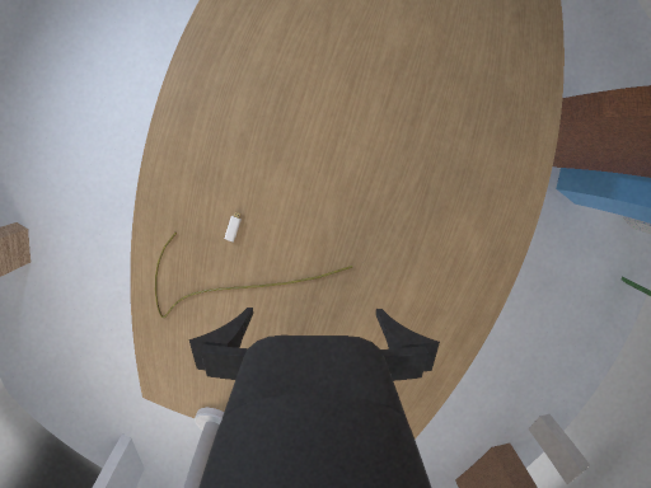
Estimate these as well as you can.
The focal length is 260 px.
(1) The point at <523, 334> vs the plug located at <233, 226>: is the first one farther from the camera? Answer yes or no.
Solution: yes
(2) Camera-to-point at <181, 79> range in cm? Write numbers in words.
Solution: twenty-nine centimetres
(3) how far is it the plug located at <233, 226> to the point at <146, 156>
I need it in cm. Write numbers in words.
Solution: eighteen centimetres
